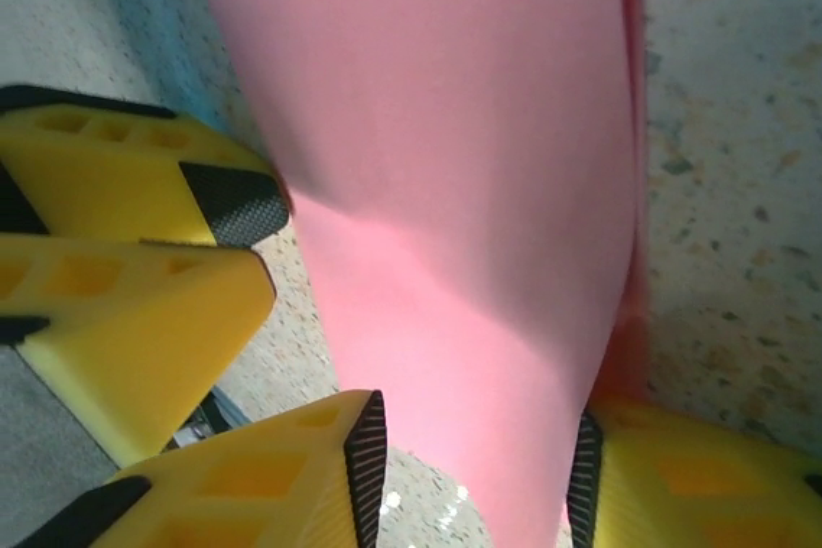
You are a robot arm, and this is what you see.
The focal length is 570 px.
Input: how far is the pink sheet located at (422, 9) off the gripper centerline, left or right in cm? Leave out the unit. Count left as positive.
Output: 0.7
Input: What is the projected distance from the fingertips to the pink sheet located at (422, 9) along the approach direction in cm? Leave out the unit.
Output: 1.3
